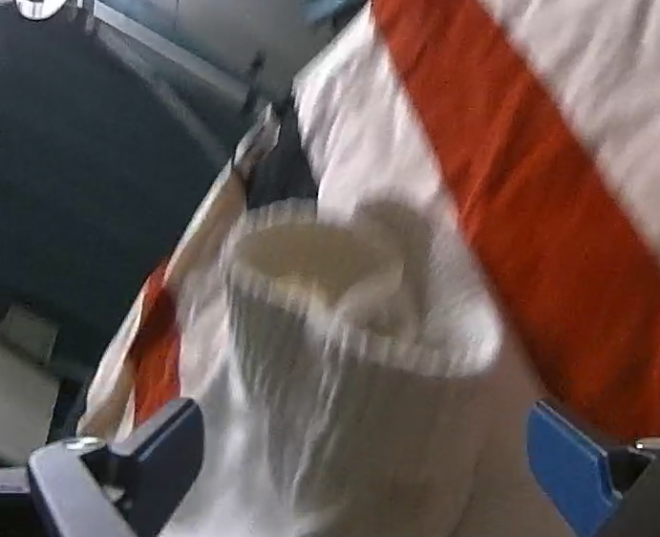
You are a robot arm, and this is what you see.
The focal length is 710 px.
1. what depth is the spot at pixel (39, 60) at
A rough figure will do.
About 1.61 meters from the camera.
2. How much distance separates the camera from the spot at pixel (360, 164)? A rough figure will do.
About 0.52 meters from the camera.
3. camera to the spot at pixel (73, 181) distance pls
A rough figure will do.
Close to 1.79 meters.
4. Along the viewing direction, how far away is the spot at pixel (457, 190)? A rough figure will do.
Close to 0.40 meters.
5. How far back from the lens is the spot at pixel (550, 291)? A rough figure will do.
About 0.29 meters.
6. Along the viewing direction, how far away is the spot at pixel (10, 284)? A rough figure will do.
It's roughly 1.95 meters from the lens.
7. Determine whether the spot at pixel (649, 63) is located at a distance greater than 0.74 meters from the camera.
No
